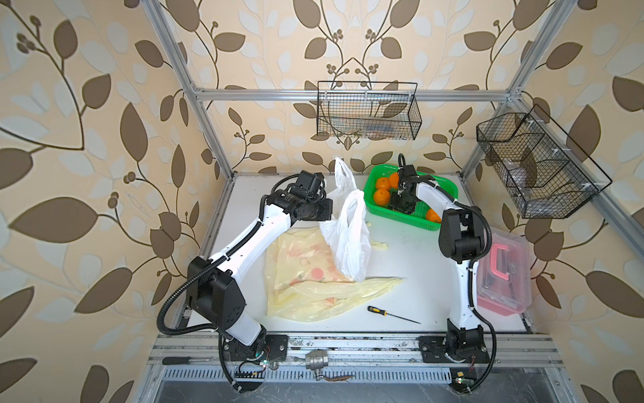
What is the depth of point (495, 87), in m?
0.924
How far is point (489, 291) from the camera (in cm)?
76.2
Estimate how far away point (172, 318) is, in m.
0.854
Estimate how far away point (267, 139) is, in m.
1.108
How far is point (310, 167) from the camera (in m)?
1.231
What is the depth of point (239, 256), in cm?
46.3
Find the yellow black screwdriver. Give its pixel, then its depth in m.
(372, 308), 0.822 m
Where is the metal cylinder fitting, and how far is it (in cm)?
(316, 359), 70.0 cm
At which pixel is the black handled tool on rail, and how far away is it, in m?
(167, 360), 0.724 m
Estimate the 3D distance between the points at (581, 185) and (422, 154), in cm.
60.0
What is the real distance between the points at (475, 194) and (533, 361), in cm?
69.1
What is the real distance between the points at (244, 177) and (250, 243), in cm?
81.9
